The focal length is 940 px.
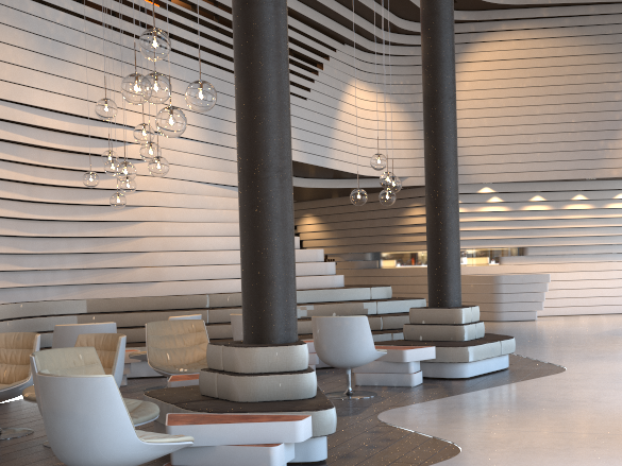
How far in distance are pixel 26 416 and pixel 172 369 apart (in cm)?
135

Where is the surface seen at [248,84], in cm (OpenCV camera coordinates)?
(-41, -98, 632)

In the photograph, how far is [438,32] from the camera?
1038 cm

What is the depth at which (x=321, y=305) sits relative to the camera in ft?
38.5

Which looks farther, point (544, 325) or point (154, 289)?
point (544, 325)

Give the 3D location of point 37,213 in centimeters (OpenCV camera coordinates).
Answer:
(-291, -20, 1015)

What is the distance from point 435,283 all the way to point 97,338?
14.4 ft

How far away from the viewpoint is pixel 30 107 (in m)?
9.48

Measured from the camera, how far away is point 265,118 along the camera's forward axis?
248 inches

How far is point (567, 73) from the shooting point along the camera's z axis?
1785 centimetres

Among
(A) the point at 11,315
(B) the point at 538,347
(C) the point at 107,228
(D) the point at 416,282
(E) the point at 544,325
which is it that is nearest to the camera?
(A) the point at 11,315

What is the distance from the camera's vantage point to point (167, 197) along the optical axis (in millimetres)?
11518

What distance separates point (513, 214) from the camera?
737 inches

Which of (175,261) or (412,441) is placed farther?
(175,261)

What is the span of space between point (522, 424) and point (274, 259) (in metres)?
2.26

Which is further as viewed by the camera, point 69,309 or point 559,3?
point 559,3

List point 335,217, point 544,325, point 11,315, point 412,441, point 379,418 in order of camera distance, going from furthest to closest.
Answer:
point 335,217 > point 544,325 > point 11,315 > point 379,418 > point 412,441

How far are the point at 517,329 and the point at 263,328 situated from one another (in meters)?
10.4

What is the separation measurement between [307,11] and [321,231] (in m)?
7.42

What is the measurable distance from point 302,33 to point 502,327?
6.14 metres

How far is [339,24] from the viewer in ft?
54.3

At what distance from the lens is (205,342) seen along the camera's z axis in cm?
856

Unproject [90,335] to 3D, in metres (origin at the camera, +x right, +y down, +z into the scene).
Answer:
(-1.67, 0.79, 7.16)
